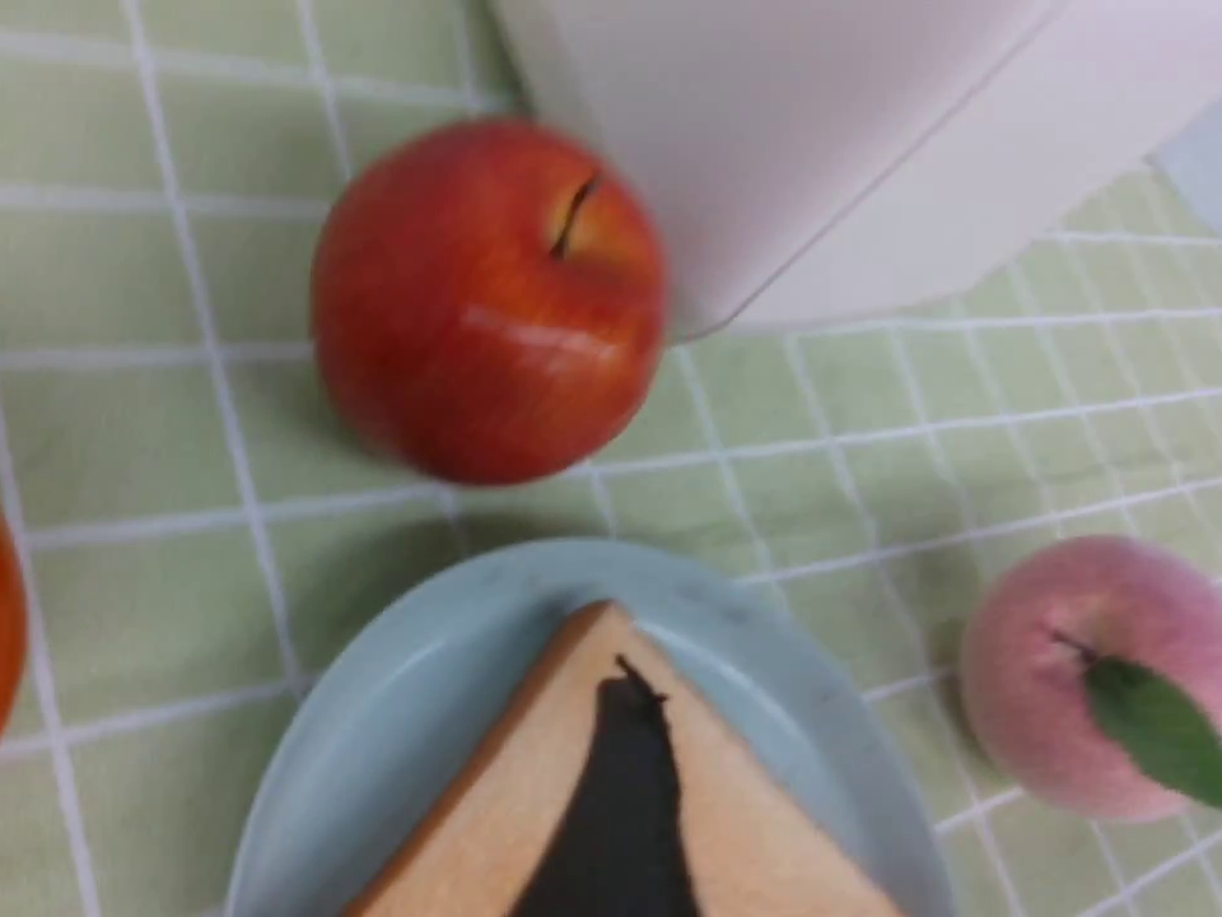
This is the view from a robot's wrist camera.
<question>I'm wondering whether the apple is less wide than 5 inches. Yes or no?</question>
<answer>Yes.</answer>
